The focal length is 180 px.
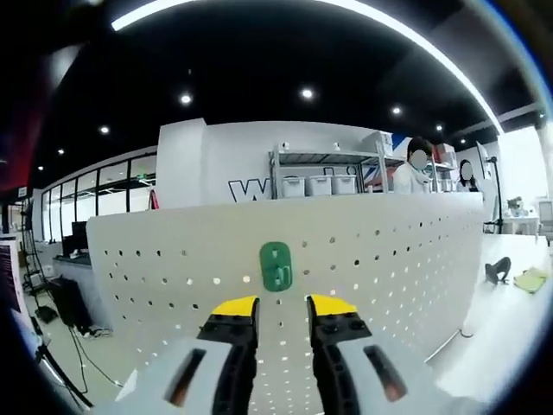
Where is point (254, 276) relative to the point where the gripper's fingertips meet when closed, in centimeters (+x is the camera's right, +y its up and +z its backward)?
(-1.9, -0.4, -2.1)

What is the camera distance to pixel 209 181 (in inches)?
95.83

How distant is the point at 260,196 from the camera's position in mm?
2567

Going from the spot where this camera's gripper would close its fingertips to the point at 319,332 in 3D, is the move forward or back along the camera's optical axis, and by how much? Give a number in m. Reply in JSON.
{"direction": "back", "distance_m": 0.061}

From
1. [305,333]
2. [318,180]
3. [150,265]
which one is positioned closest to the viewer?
[150,265]

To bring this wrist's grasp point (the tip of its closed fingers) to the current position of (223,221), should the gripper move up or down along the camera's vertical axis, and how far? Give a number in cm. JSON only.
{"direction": "up", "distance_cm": 4.2}

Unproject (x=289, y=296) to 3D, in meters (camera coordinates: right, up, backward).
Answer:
(0.009, -0.075, -0.150)

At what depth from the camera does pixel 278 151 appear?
6.498ft

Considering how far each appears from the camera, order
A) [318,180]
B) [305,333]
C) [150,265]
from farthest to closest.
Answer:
[318,180] > [305,333] > [150,265]

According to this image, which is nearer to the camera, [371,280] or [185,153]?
[371,280]

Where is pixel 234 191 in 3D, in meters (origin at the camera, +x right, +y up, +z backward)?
(-0.634, 0.280, -2.498)

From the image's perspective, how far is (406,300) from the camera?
0.172 m

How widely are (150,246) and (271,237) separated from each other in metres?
0.111

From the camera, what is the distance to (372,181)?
267.2cm

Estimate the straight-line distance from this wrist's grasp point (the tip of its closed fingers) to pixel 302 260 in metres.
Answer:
0.036

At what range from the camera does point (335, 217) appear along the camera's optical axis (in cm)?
15.6

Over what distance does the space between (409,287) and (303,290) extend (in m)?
0.147

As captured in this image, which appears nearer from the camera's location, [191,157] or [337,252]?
[337,252]

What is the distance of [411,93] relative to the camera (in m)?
2.080

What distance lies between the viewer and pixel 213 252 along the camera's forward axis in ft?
0.462

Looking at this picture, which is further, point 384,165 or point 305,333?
point 384,165

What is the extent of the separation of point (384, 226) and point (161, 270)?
0.221m

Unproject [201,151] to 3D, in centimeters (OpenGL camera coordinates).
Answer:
(-107.6, 82.3, -226.1)

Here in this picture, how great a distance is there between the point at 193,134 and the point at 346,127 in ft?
8.321

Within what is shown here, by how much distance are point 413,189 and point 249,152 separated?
85.18 inches

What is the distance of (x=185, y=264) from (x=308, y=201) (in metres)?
0.119

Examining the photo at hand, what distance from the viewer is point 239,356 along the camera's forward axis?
0.052 meters
